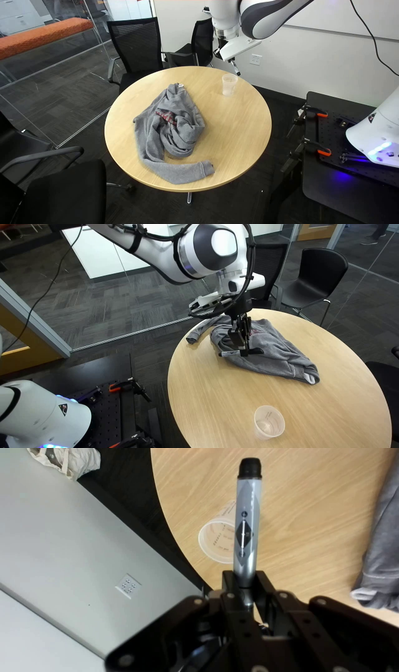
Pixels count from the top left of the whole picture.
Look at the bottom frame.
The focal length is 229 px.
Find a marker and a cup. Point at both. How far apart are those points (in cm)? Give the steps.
Marker: pixel (247, 519), depth ≈ 15.0 cm
Cup: pixel (216, 541), depth ≈ 44.5 cm
Offset in the image plane ≈ 1.1 cm
Depth offset = 44.5 - 15.0 = 29.5 cm
Distance = sqrt(offset in the image plane^2 + depth offset^2) = sqrt(1.1^2 + 29.5^2) = 29.5 cm
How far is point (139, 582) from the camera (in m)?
1.399
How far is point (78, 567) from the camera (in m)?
1.228
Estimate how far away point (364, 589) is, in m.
0.446
